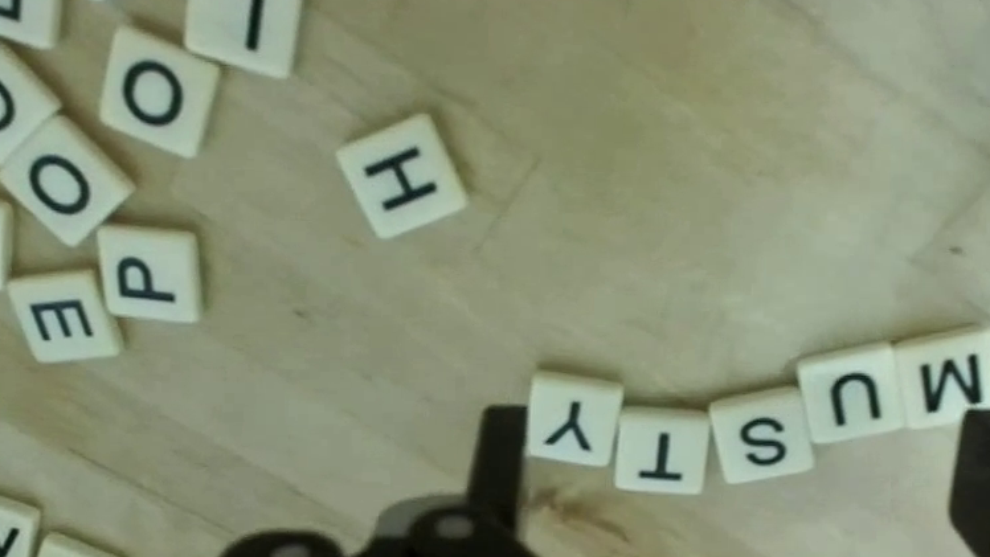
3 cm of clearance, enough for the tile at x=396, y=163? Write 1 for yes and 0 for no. 1
